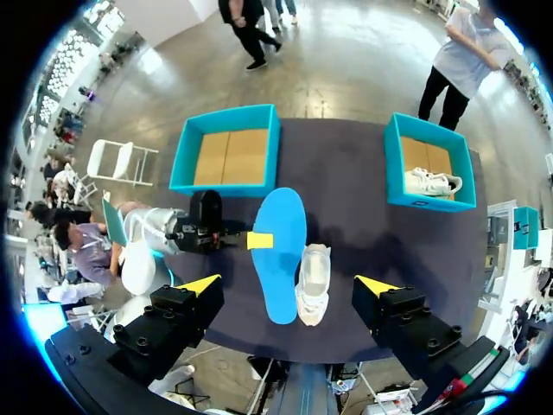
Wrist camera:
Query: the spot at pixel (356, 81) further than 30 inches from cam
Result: yes
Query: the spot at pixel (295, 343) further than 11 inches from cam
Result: yes
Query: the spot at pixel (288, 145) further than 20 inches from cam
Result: yes
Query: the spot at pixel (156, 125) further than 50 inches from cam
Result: yes
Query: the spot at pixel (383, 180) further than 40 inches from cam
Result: no
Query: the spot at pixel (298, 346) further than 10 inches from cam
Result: yes
